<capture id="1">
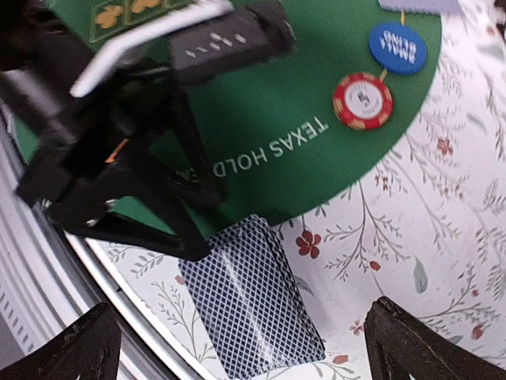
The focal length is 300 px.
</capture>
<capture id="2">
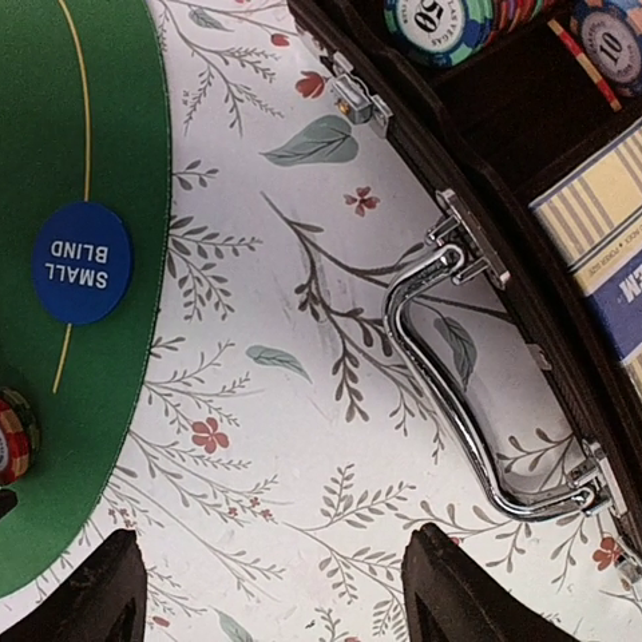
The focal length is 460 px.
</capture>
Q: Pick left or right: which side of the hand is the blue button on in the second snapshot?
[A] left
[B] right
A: [A]
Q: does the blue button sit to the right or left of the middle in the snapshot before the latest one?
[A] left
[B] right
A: [B]
